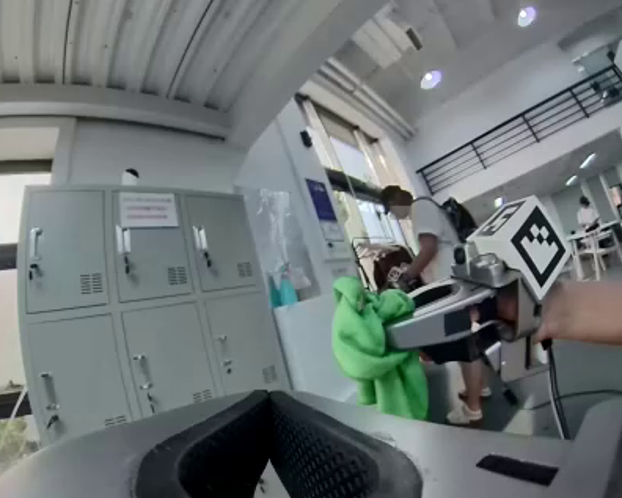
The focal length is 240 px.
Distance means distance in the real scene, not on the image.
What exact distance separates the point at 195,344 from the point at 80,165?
1.27 m

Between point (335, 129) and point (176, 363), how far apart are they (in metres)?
4.83

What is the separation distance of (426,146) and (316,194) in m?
5.23

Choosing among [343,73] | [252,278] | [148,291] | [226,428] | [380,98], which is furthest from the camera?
[380,98]

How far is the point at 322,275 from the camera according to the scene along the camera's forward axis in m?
2.04

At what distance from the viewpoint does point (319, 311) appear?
1.12 meters

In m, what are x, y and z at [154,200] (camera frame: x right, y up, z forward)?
(-0.599, 0.207, 0.797)

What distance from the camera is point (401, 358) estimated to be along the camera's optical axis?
20.4 cm

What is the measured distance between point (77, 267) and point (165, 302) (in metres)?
0.32

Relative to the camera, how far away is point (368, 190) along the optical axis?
406.7 centimetres

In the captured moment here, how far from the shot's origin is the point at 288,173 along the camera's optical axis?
2.26 metres

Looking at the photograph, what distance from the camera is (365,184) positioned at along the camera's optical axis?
402.7 centimetres

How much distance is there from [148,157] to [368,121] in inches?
205.45

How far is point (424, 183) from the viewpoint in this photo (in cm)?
629.7

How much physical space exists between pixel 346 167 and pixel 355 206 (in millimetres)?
977

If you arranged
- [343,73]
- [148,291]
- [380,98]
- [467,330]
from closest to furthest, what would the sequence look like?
[467,330] < [148,291] < [343,73] < [380,98]

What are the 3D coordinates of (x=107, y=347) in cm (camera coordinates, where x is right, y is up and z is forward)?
(-60.2, -29.3, 50.9)

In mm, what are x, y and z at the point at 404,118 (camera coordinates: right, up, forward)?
(2510, 3390, 5901)

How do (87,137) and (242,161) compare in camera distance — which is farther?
(242,161)

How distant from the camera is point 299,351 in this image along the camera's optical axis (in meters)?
0.97

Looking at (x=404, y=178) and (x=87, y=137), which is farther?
(x=404, y=178)

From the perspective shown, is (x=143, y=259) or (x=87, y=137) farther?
(x=87, y=137)

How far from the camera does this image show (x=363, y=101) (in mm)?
4840
